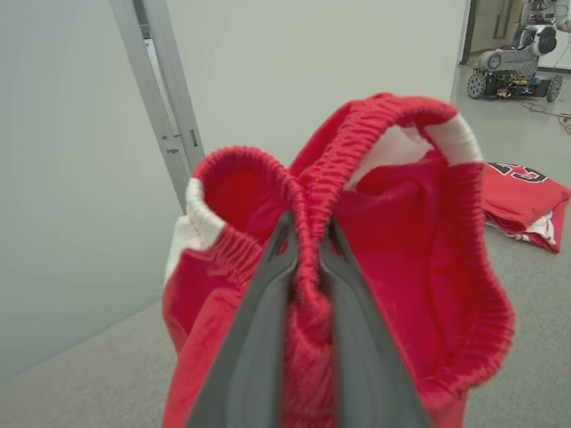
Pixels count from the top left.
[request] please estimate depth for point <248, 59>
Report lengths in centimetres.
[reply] Around 58.5 centimetres.
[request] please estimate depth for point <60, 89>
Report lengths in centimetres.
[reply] Around 44.5 centimetres.
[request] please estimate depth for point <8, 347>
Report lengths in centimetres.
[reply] Around 56.0 centimetres.
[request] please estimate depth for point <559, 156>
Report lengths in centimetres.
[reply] Around 133.5 centimetres.
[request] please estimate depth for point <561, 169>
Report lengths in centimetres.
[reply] Around 124.4 centimetres.
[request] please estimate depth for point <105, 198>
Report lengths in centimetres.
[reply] Around 55.0 centimetres.
